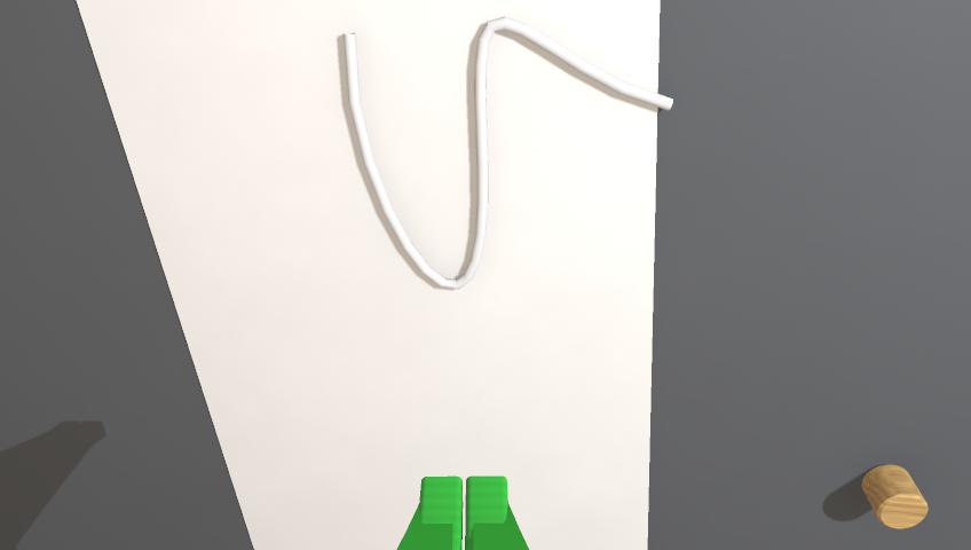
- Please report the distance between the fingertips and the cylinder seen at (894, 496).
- around 31.0 cm
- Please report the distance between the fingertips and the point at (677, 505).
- around 29.9 cm
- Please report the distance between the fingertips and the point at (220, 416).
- around 29.9 cm
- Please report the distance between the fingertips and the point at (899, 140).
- around 25.9 cm
